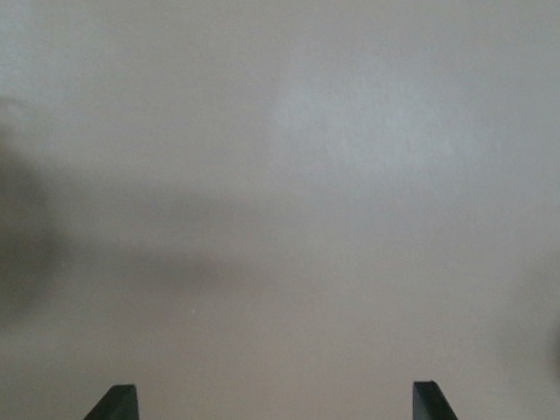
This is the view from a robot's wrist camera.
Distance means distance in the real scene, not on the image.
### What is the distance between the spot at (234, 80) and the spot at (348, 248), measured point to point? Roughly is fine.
Approx. 0.23 m

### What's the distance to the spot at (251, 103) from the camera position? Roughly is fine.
Approx. 0.52 m

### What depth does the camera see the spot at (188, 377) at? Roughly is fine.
Approx. 0.56 m

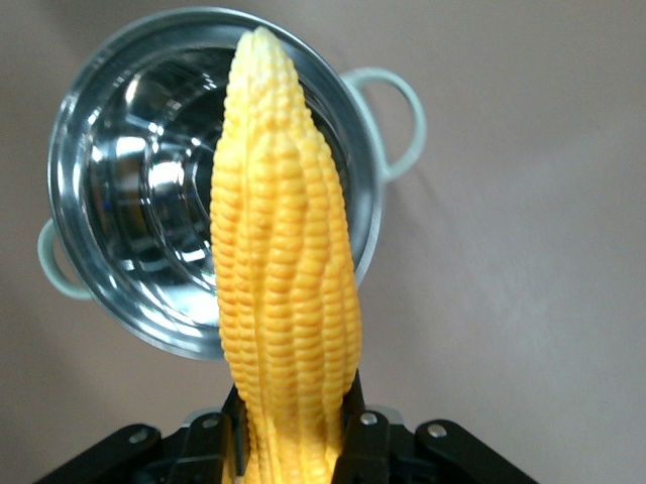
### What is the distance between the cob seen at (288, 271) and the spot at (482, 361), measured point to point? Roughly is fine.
Approx. 0.34 m

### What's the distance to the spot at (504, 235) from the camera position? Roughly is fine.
Approx. 0.37 m

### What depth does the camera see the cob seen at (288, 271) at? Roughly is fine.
Approx. 0.12 m

